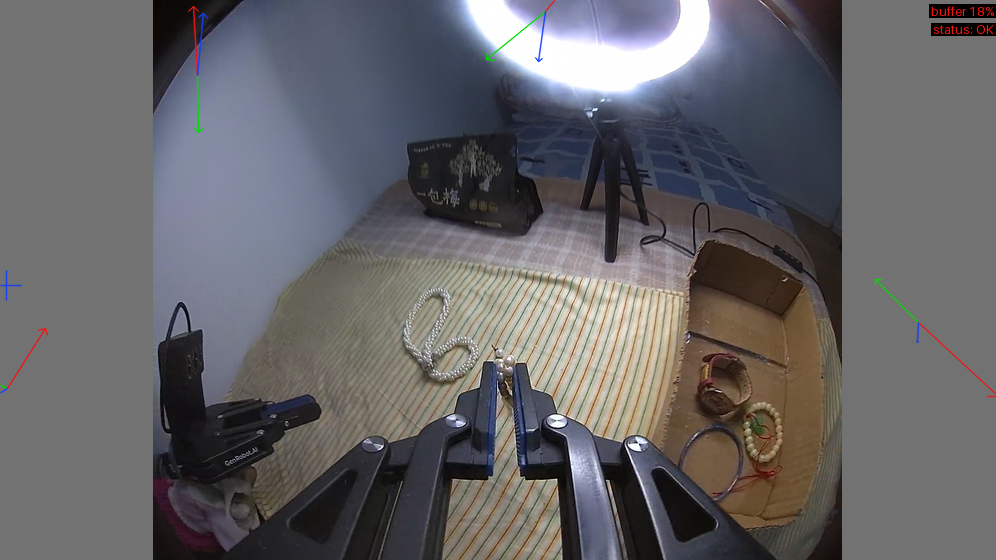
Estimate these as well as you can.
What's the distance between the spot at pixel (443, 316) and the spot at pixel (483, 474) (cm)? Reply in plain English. I get 25.0 cm.
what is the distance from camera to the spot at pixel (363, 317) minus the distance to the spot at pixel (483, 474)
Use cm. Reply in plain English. Around 27.0 cm deeper.
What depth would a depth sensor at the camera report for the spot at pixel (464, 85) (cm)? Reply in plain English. Close to 71.0 cm.
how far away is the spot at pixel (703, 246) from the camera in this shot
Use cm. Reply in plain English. 21.6 cm from the camera.
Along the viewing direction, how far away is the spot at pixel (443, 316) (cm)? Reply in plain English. I'd estimate 30.5 cm.
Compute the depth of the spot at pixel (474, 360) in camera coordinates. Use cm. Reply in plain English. About 25.9 cm from the camera.
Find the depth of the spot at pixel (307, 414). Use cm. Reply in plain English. The spot at pixel (307, 414) sits about 17.2 cm away.
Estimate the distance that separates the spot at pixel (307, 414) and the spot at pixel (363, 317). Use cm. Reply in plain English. About 18.1 cm, straight-line.
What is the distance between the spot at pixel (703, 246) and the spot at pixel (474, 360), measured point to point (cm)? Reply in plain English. approx 27.3 cm
